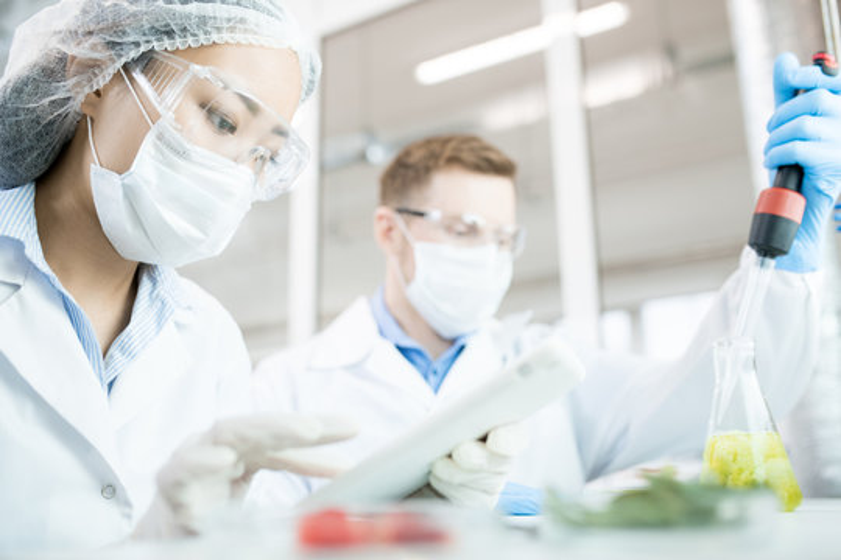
Measure the white tablet seen at (x=457, y=427) to the erlenmeyer flask seen at (x=745, y=430), straight line. [inches] Number only.

9.1

For this image, determine the depth of the erlenmeyer flask seen at (x=745, y=430). [inches] Number only.

26.5

Depth reading at the spot at pixel (x=55, y=389), in inches? Number only.

29.1

